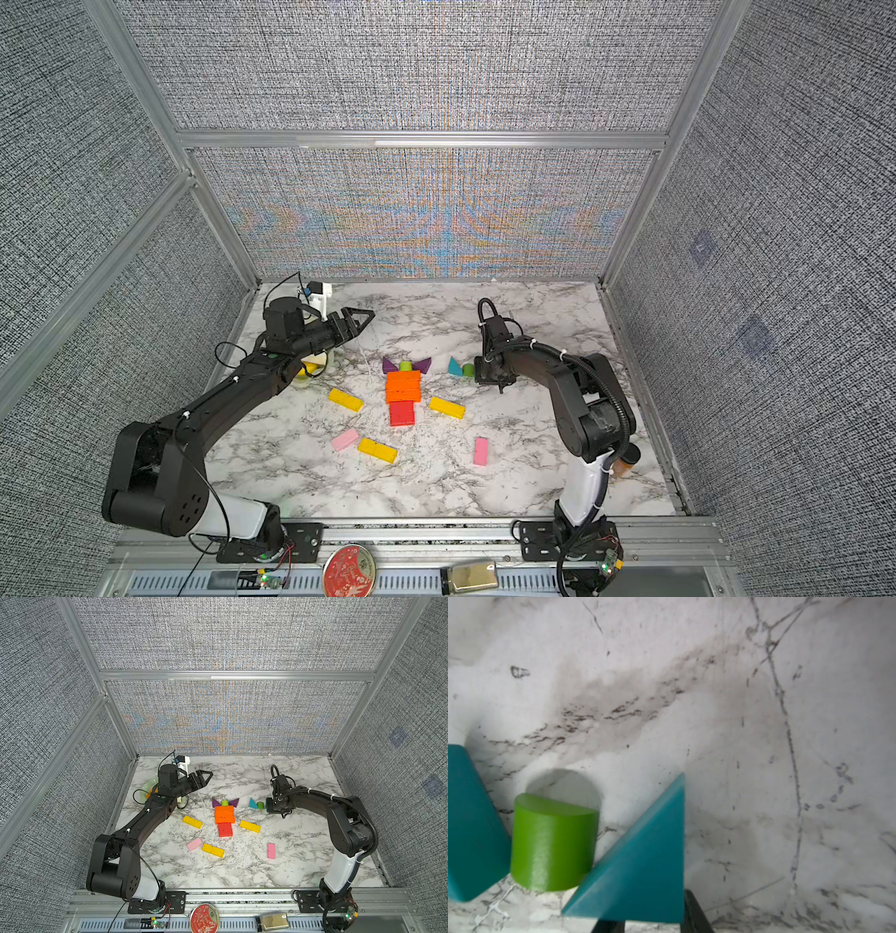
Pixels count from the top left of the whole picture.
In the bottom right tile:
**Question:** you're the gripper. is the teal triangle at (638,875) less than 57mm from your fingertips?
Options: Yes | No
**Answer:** Yes

